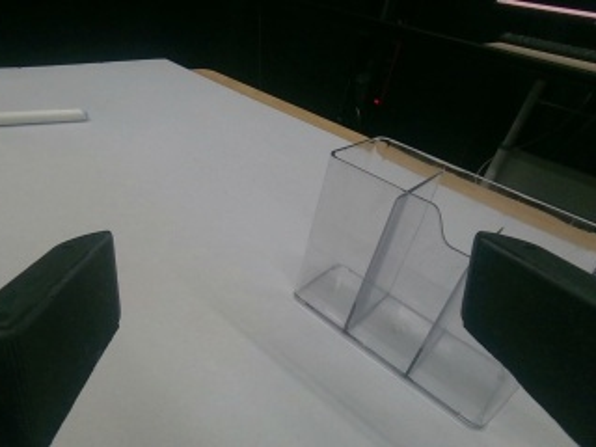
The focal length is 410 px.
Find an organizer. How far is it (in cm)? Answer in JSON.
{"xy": [405, 209], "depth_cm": 19.1}
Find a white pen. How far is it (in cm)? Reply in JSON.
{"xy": [62, 116], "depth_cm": 43.6}
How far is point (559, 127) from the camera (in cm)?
167.6
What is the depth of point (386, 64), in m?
2.19
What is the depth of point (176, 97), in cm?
58.1
